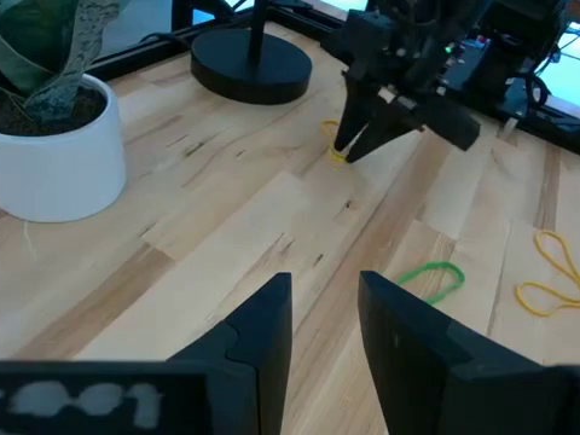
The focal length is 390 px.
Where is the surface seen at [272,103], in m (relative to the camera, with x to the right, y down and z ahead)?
(-0.021, -0.136, 0.469)

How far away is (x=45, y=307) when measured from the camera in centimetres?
24.7

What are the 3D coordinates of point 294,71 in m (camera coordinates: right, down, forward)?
(0.005, -0.181, 0.487)

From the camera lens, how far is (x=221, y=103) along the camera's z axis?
1.484 ft

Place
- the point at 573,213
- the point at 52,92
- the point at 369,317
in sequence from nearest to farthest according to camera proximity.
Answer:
1. the point at 369,317
2. the point at 52,92
3. the point at 573,213

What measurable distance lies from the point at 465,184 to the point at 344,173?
14.1 cm

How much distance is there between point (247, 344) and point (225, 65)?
452 mm

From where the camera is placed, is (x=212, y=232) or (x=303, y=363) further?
(x=212, y=232)

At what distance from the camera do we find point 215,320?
0.26 meters

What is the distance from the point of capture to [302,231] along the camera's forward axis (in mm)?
336

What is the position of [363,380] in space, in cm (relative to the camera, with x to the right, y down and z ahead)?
(4.8, 10.6, 25.3)

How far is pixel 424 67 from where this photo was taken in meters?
0.33

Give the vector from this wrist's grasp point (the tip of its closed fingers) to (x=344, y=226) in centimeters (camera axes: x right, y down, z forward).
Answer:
(3.8, -1.2, 24.0)

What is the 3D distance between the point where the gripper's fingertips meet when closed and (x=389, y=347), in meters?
0.03

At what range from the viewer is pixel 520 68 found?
1.704ft

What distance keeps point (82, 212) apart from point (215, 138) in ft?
0.51

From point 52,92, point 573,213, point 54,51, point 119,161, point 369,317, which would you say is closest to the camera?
point 369,317

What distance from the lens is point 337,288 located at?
0.30 metres

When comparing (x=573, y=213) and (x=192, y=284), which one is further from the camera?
(x=573, y=213)

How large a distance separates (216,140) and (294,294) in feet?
0.63

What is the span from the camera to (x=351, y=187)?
1.278ft

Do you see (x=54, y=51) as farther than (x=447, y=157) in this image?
No

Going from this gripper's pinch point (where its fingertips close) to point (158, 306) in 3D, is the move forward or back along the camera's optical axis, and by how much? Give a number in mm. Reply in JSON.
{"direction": "forward", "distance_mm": 153}

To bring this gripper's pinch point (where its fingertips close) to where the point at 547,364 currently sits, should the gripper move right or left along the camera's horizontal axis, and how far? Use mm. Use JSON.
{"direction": "right", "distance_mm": 184}

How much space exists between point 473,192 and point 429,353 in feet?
1.32

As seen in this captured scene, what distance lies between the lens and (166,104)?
0.43m

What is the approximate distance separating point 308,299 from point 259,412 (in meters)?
0.24
